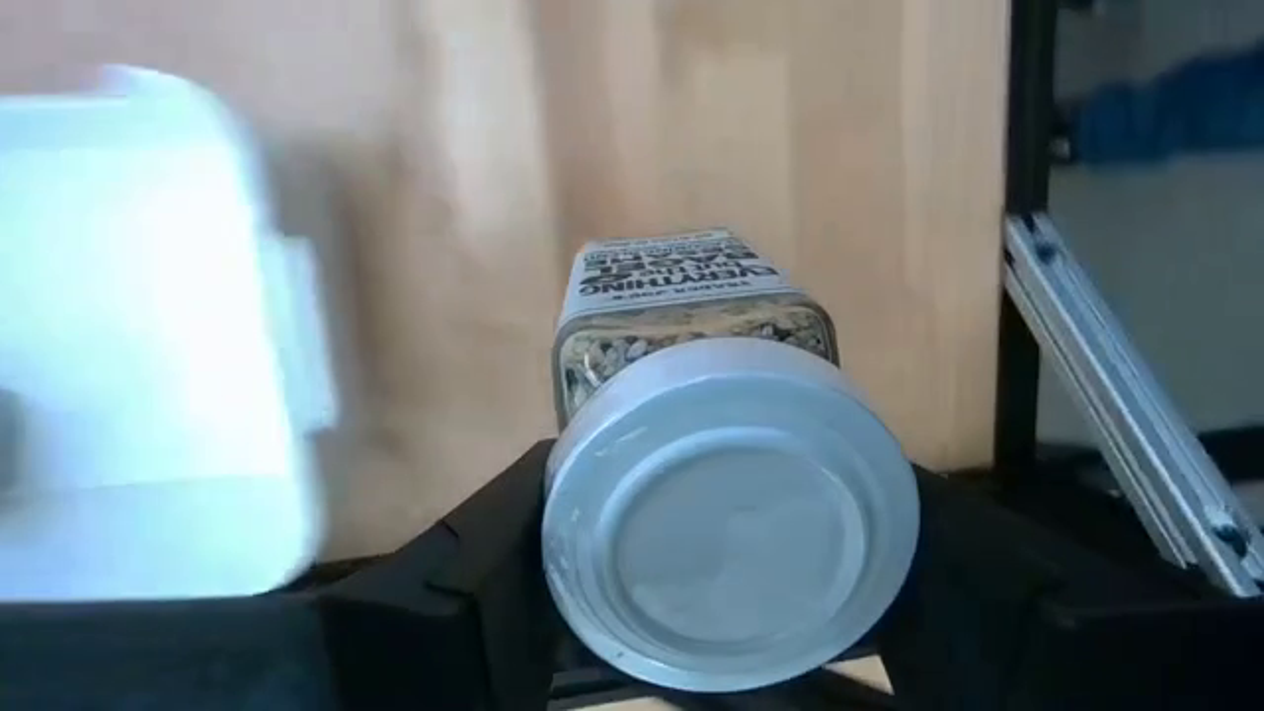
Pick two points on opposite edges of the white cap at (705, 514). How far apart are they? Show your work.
Physical size ≈ 4.3 cm
Opposite edges: (546, 514), (917, 514)
Size in the image = 917 - 546 = 371 px
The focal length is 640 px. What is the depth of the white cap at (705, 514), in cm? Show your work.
Depth = focal length × physical size / size in the image = 640 × 4.3 / 371 = 7.4 cm
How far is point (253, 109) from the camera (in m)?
0.218
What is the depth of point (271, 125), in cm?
21.9
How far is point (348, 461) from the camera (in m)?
0.251
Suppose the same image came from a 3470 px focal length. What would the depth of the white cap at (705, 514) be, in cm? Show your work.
Depth = focal length × physical size / size in the image = 3470 × 4.3 / 371 = 40.2 cm
